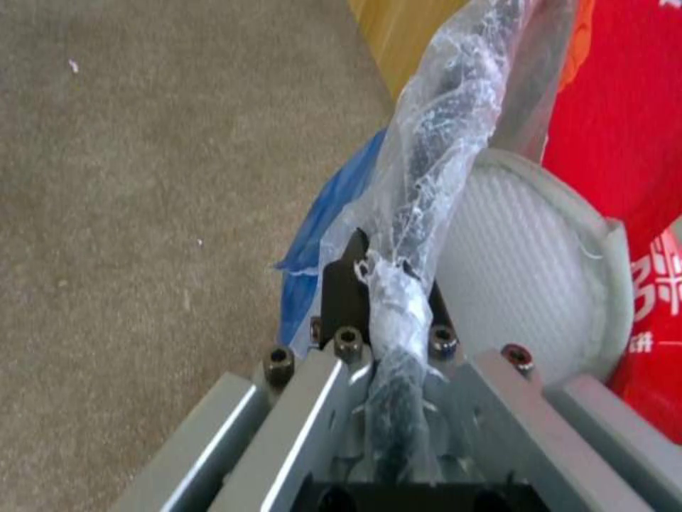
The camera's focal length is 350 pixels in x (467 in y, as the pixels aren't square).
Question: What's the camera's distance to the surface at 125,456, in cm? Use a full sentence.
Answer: From the viewpoint of this photo, the surface at 125,456 is 31.0 cm away.

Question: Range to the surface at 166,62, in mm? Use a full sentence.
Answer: The estimated depth of the surface at 166,62 from the camera is 485 mm.

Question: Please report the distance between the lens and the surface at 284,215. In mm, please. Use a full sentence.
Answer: In this image, the depth of the surface at 284,215 is roughly 461 mm.

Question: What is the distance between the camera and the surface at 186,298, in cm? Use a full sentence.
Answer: Relative to the camera, the surface at 186,298 sits at a depth of 37.9 cm.

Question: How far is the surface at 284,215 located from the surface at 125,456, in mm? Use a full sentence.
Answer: The straight-line distance between the surface at 284,215 and the surface at 125,456 is 263 mm.

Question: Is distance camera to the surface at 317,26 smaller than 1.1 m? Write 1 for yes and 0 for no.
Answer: 1

